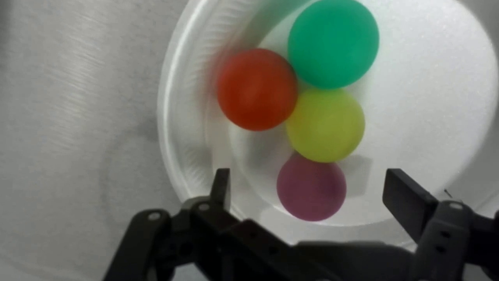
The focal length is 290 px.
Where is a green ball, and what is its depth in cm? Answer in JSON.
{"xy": [333, 43], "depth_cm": 11.6}
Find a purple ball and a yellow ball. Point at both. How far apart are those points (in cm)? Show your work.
Purple ball: pixel (312, 191), depth ≈ 15.2 cm
Yellow ball: pixel (326, 128), depth ≈ 13.5 cm
Gap across the image ≈ 3.3 cm
Depth gap = 15.2 - 13.5 = 1.7 cm
Straight-line distance = √(gap across the image² + depth gap²) = √(3.3² + 1.7²) = 3.7 cm
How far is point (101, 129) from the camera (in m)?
0.172
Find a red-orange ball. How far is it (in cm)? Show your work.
Location: (257, 90)
Edge pixels: (240, 51), (272, 127)
Size in the image = √((272 - 240)² + (127 - 51)²) = 82 px
Real size ≈ 3.7 cm
Distance from the camera = focal length × real size / size in the image = 290 × 3.7 / 82 = 13.1 cm
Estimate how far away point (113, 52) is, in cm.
15.0
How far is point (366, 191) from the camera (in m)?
0.190
